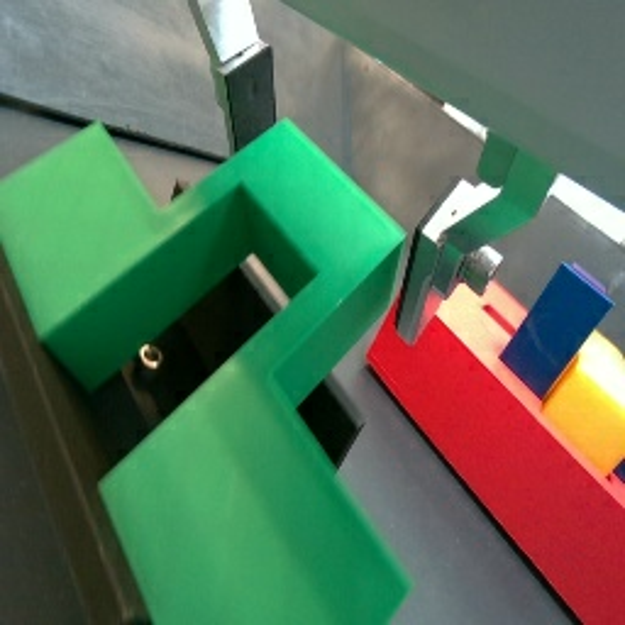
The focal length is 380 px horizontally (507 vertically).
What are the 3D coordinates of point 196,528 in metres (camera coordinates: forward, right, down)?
(0.085, -0.024, 0.036)

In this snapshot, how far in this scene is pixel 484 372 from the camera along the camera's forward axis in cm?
21.7

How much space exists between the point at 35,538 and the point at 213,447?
0.058 m

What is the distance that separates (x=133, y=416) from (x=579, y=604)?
0.755ft

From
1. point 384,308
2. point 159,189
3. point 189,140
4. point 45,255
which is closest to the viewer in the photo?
point 45,255

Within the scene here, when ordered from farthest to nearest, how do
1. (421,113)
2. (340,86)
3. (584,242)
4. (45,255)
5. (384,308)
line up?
(340,86) > (421,113) > (584,242) > (384,308) > (45,255)

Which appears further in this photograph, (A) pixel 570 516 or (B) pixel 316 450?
(A) pixel 570 516

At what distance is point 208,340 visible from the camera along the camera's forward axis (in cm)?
16.8

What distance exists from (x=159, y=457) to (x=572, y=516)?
0.210 meters

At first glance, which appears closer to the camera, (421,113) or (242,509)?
(242,509)

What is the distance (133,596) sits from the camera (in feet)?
0.250

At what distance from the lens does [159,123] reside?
324 millimetres

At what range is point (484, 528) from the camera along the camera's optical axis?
213 mm

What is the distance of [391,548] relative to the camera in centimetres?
16.9

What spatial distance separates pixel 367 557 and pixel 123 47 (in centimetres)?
33.8

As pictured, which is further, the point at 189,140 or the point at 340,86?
the point at 340,86

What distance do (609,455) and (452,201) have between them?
16.9cm

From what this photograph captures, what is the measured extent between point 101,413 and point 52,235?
47 millimetres

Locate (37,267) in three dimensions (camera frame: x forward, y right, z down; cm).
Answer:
(11.8, -8.3, -1.0)

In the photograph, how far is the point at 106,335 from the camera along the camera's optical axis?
0.124 m

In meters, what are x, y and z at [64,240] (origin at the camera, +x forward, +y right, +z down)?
(0.122, -0.078, -0.017)

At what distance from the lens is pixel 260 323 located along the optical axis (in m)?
0.148

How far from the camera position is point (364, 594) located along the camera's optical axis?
78 mm
